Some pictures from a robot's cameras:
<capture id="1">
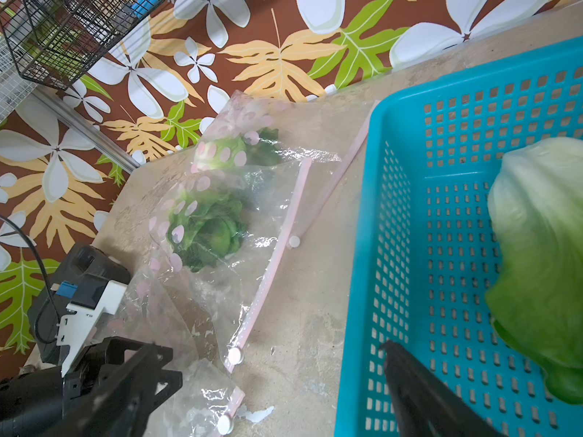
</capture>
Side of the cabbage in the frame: right.
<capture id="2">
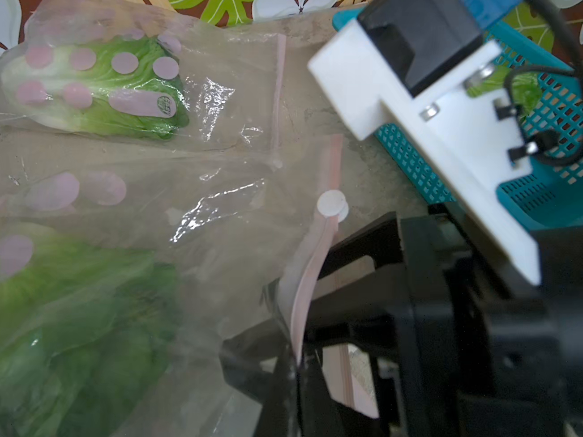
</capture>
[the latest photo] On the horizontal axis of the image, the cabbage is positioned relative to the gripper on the left.
